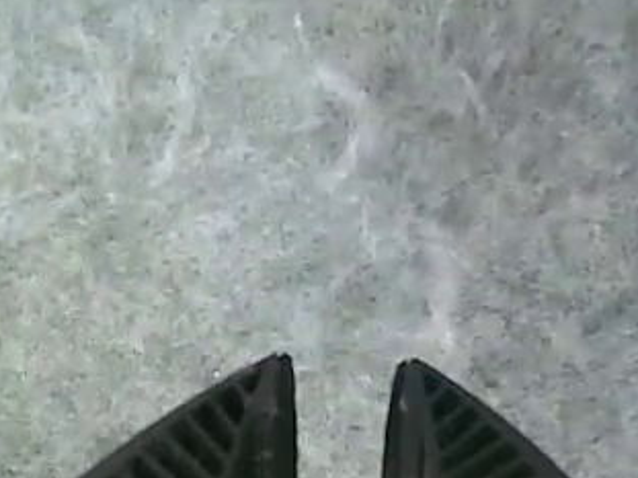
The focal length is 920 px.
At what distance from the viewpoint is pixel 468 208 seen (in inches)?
6.99

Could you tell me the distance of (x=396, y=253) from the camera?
182 millimetres

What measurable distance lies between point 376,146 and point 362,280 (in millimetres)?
27

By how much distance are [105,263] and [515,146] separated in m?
0.09

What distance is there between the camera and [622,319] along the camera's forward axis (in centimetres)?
17.1

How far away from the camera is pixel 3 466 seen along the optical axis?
0.21 meters

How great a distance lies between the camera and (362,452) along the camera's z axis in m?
0.19

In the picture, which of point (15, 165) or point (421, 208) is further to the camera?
point (15, 165)

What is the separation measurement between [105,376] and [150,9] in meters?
0.08

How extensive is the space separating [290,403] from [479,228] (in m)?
0.07

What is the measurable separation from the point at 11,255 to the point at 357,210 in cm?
7.9

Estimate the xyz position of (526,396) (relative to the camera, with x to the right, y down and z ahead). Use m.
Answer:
(0.040, 0.030, 0.176)

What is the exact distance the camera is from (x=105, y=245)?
20.0cm

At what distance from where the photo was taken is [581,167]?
0.562ft

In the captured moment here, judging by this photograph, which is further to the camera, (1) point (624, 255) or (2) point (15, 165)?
(2) point (15, 165)

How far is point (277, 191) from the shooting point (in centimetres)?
18.8

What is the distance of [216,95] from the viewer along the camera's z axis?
191mm

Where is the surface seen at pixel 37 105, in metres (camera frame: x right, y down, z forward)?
(-0.060, -0.029, 0.203)

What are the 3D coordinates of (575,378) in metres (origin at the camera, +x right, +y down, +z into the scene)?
(0.049, 0.027, 0.174)

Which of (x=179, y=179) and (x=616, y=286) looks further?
(x=179, y=179)

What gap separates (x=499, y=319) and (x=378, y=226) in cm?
3.0
